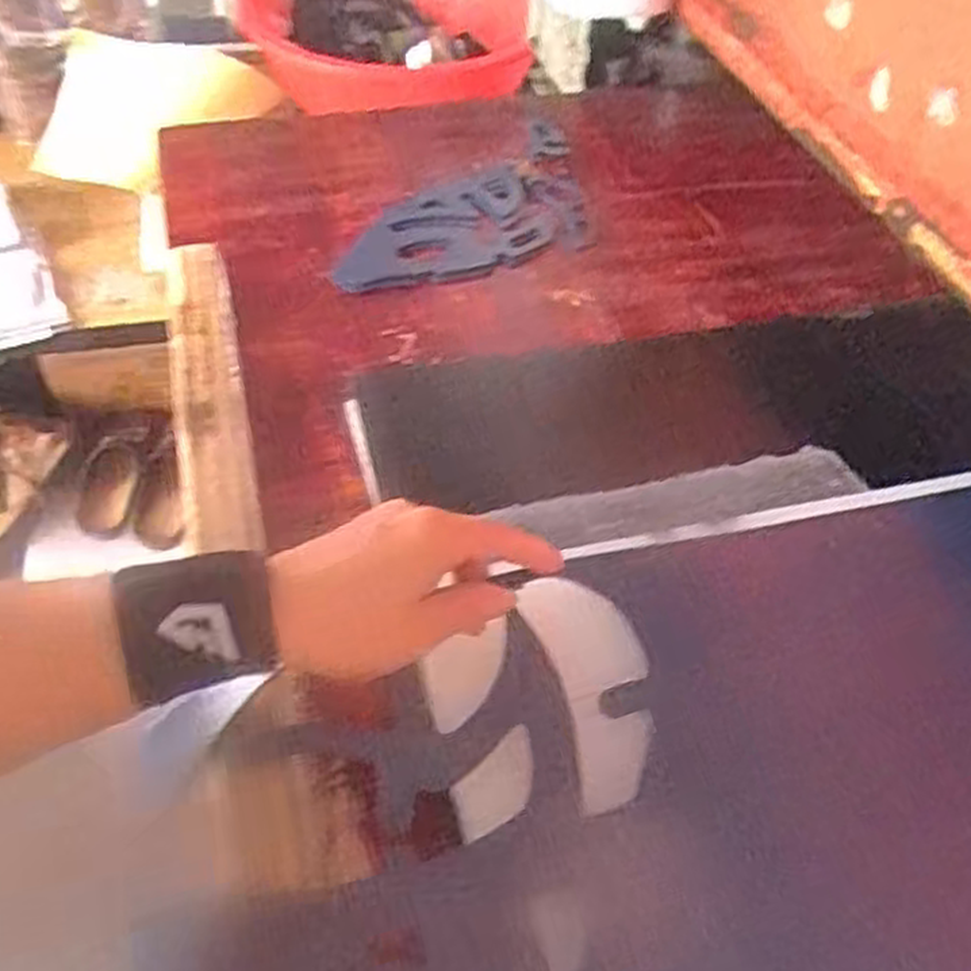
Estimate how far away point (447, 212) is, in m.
0.72
